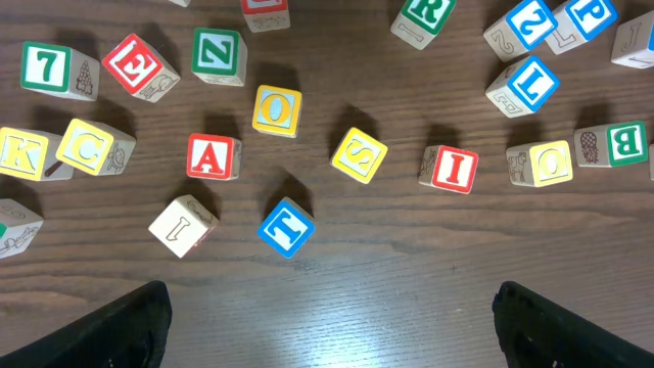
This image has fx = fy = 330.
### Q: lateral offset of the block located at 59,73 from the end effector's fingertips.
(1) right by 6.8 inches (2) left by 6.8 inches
2

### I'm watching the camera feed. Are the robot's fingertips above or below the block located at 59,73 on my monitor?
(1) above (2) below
2

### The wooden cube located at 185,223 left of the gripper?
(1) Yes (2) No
1

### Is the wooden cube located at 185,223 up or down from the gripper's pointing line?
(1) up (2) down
2

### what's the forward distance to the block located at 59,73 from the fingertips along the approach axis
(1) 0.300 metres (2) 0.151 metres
2

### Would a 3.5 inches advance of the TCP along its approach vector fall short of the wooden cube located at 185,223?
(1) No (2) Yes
2

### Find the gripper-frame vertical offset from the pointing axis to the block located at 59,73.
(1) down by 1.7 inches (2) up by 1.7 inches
2

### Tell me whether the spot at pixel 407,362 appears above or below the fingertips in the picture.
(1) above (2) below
2

